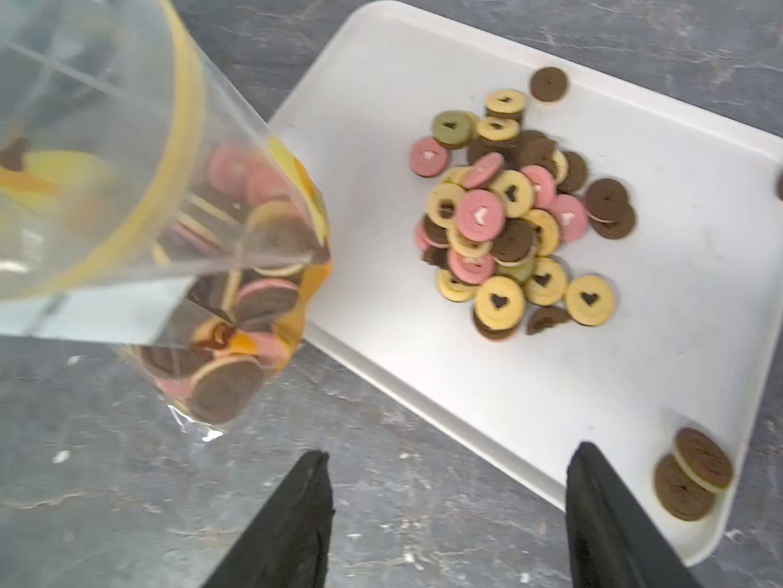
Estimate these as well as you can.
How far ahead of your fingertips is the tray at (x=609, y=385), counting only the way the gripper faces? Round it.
Approximately 6 in.
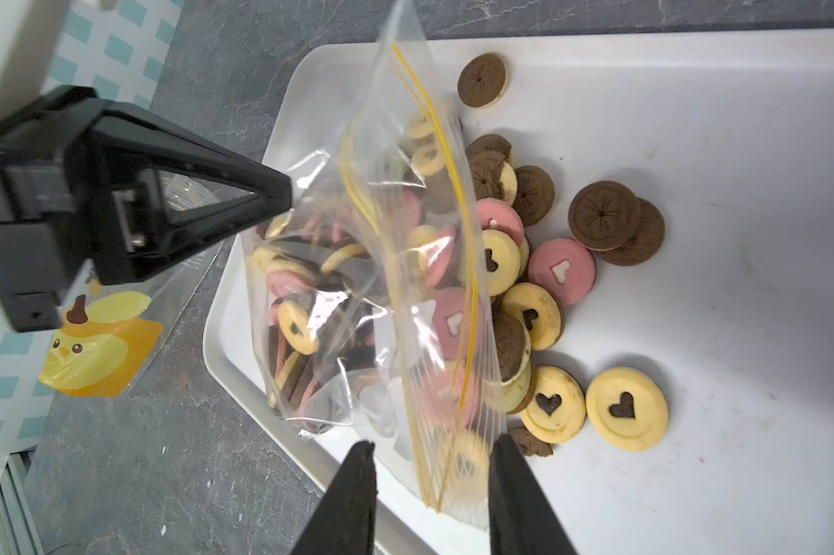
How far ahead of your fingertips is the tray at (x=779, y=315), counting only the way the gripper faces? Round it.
Approximately 2 in.
